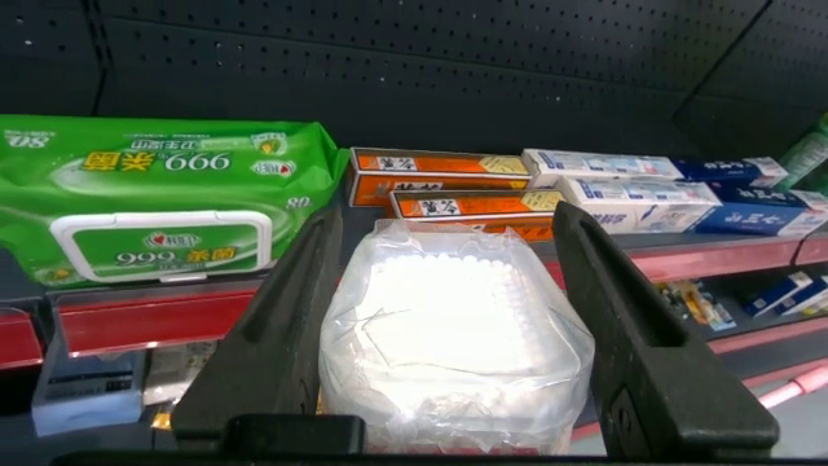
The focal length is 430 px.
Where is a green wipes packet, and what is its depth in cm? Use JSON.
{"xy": [155, 194], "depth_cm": 24.1}
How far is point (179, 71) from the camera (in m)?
0.478
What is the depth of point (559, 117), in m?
0.652
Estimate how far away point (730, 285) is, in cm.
108.0
